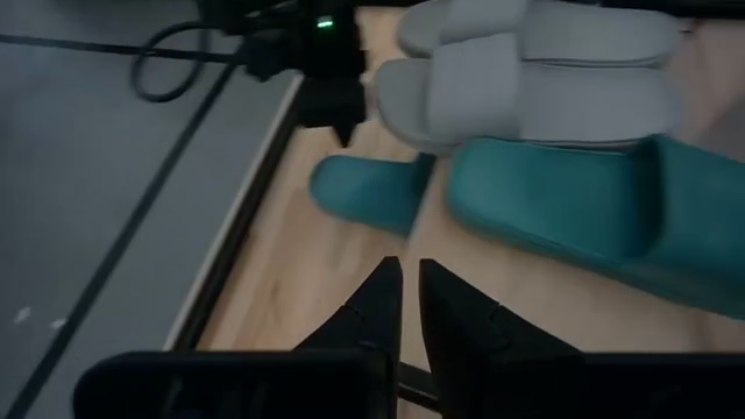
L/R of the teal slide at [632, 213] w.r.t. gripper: right
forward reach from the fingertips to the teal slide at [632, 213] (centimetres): 15
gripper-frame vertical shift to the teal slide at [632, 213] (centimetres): 3 down
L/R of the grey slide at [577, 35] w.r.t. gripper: right
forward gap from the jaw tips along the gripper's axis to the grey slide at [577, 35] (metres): 0.30
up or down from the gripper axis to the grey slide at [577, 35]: up
